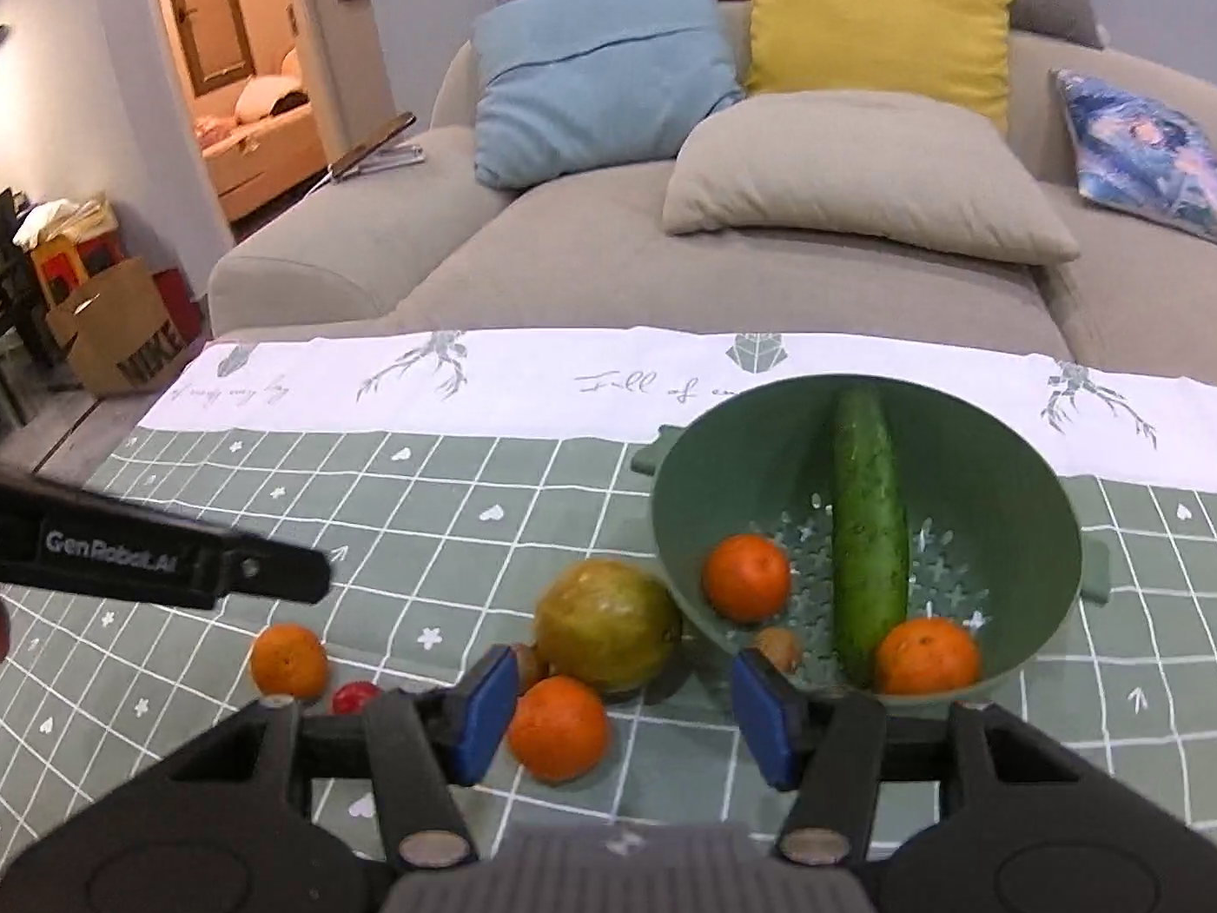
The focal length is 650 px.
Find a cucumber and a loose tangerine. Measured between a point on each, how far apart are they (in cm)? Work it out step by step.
Cucumber: at (869, 530), depth ~ 29.1 cm
Loose tangerine: at (559, 727), depth ~ 25.9 cm
Offset across the image ~ 16.3 cm
Depth offset = 29.1 - 25.9 = 3.2 cm
Distance = sqrt(offset across the image**2 + depth offset**2) = sqrt(16.3**2 + 3.2**2) = 16.6 cm
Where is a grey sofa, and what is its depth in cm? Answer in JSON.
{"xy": [722, 268], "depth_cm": 61.9}
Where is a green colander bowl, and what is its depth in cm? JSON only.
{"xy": [1051, 530], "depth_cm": 26.2}
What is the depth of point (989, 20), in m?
0.71
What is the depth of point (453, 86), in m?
1.08
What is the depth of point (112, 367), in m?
1.50
